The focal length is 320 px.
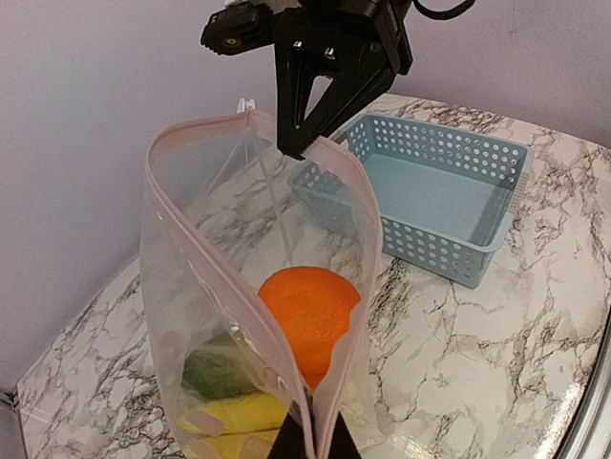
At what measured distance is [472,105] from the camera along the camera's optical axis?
2.074 ft

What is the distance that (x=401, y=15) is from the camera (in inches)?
5.92

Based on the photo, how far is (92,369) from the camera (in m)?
0.417

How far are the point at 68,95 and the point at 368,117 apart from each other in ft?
1.727

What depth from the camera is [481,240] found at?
38.4 cm

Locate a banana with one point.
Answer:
(233,415)

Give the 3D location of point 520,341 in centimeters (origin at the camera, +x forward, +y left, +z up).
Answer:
(28.3, -22.4, -11.3)

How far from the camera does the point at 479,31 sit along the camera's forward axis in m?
0.505

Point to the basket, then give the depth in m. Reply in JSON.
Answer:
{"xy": [449, 254], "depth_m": 0.328}

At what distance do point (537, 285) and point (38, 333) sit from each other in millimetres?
865

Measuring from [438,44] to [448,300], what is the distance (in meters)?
0.571

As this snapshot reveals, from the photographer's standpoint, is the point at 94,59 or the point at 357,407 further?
the point at 94,59

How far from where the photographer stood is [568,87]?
17.50 inches

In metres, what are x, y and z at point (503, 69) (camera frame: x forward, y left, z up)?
(0.524, -0.396, 0.343)

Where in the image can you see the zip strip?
[180, 219]

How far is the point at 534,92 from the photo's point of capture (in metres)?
0.505

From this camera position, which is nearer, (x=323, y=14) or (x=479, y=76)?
(x=323, y=14)

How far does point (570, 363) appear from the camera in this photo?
244 millimetres

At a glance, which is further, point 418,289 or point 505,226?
point 418,289

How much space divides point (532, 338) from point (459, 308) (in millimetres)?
93
